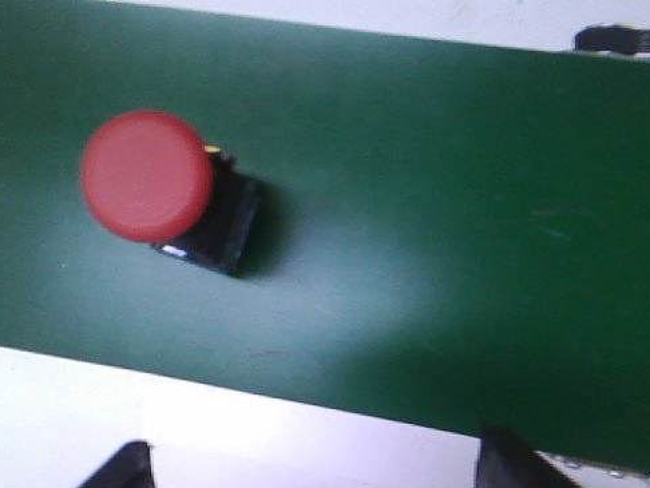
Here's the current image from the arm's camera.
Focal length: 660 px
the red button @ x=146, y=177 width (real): 32 millimeters.
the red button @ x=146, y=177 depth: 156 millimeters.
